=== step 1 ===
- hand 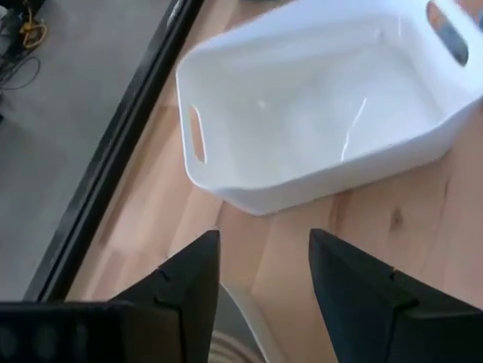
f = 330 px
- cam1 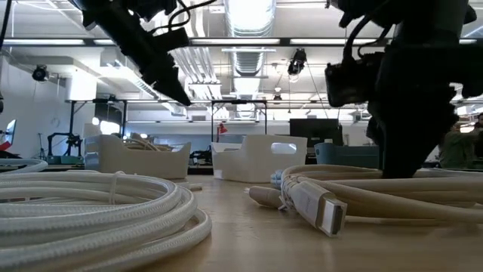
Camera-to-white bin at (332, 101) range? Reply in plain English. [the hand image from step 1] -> It's roughly 0.296 metres from the lens.
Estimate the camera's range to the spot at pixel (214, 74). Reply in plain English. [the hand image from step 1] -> Somewhere near 0.295 metres.
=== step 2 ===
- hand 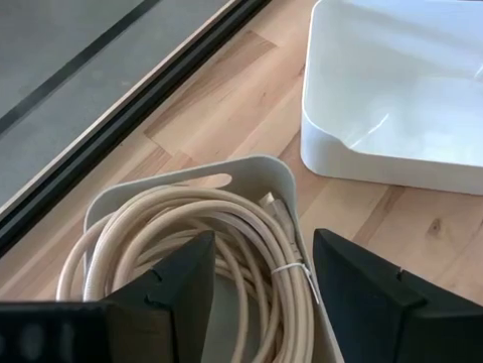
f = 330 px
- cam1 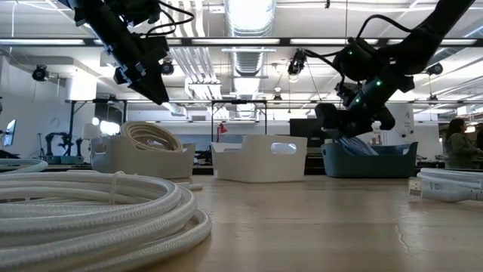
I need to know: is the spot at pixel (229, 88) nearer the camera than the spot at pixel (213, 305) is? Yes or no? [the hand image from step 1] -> no
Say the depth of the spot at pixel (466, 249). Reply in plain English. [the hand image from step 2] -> Maybe 0.263 metres.
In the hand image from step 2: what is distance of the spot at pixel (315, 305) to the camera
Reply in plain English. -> That's 0.205 metres.
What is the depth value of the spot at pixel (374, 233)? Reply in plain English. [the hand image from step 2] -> Roughly 0.273 metres from the viewpoint.
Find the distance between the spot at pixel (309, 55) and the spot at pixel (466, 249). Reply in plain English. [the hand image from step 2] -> Roughly 0.200 metres in a straight line.
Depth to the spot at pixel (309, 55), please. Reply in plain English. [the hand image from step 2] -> The camera is 0.257 metres from the spot at pixel (309, 55).
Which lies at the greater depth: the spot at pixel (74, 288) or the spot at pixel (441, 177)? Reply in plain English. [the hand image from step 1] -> The spot at pixel (74, 288) is further away.
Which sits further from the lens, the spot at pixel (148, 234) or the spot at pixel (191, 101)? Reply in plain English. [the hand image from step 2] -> The spot at pixel (191, 101) is further away.
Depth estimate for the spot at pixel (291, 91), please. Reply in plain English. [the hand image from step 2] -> Maybe 0.337 metres.
